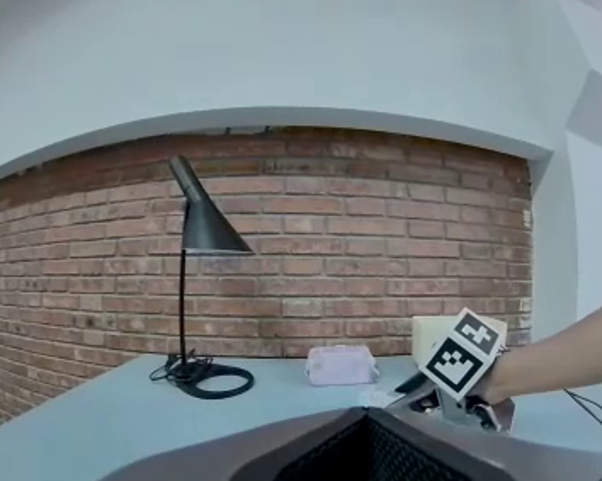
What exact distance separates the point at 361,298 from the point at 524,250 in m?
0.587

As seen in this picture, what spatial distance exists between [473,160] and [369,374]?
730 millimetres

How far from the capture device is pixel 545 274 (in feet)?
1.886

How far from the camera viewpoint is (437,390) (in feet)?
0.822

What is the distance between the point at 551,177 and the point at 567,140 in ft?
0.426

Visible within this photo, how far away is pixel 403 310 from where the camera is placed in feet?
2.184

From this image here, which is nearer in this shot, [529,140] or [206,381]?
[206,381]

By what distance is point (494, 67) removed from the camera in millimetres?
615

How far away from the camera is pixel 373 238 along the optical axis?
70.3 centimetres

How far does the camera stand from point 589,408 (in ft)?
0.654

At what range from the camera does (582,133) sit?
19.42 inches

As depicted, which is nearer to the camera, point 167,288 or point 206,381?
point 206,381

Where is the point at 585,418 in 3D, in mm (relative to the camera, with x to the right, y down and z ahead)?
(433, 271, 181)

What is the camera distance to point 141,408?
38.6 centimetres

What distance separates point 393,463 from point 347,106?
70.5 centimetres

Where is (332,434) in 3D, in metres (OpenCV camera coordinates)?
(0.008, 0.070, 0.077)

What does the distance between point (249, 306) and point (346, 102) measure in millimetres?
596

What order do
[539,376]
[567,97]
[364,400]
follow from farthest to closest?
[567,97] → [364,400] → [539,376]

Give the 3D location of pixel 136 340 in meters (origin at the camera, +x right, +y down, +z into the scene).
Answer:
(-0.524, 0.288, 0.732)

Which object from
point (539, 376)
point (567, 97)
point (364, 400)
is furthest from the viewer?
point (567, 97)

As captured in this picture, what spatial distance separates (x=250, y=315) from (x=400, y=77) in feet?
2.543

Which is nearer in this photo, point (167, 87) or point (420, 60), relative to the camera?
point (420, 60)

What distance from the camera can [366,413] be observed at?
8.9 centimetres
